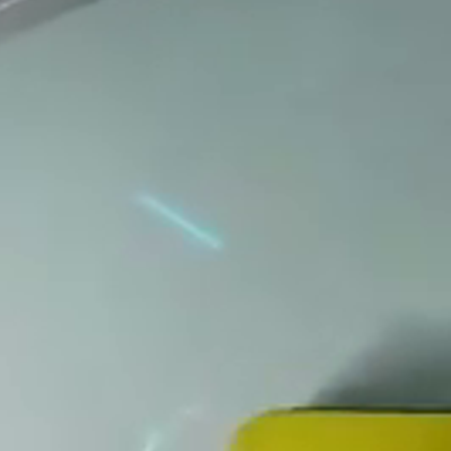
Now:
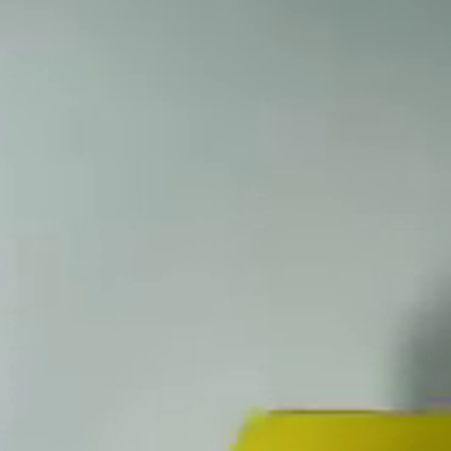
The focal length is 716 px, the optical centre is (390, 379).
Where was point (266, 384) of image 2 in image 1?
out of view
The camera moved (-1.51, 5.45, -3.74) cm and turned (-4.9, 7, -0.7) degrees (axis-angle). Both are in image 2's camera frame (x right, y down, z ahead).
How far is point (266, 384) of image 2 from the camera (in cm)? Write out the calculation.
Match in image 1: out of view, so can't triangulate
Depth by eye ≈ 17.1 cm
